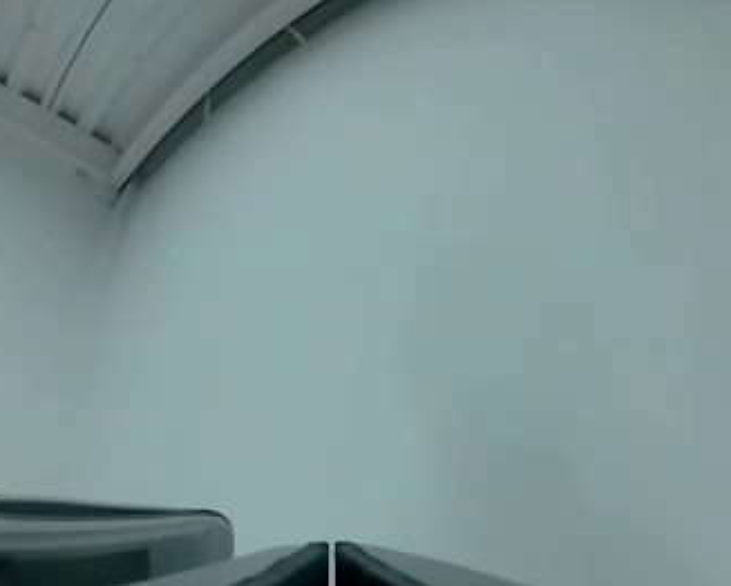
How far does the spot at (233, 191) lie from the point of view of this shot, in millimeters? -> About 913 millimeters
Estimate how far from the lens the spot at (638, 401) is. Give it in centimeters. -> About 25 centimeters
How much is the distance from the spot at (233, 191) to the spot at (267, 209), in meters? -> About 0.24 meters
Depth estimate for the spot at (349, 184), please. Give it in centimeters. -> About 62 centimeters
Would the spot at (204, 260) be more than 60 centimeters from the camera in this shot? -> Yes
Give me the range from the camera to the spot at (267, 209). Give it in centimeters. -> About 75 centimeters
